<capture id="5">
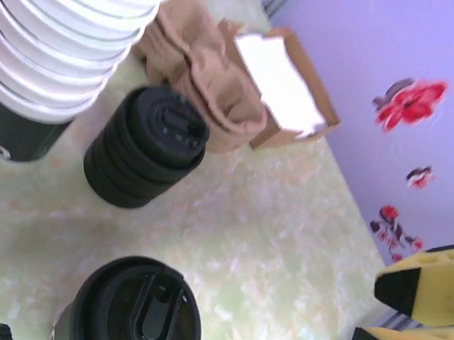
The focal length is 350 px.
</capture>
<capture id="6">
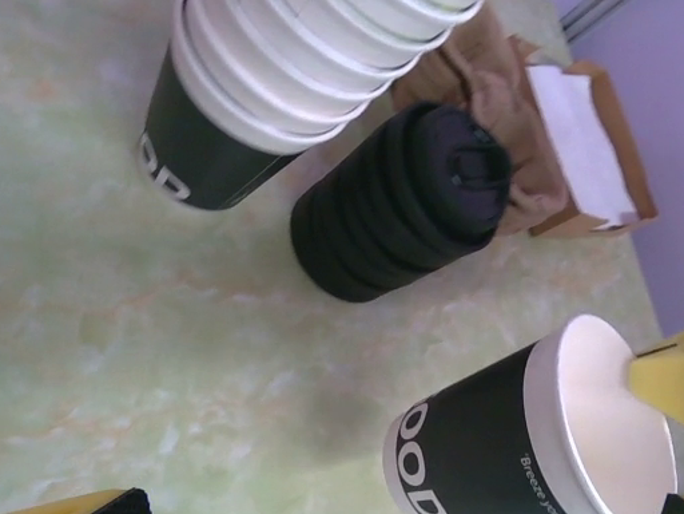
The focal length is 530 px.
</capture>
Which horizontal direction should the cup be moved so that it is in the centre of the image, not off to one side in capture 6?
left
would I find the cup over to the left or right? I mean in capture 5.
left
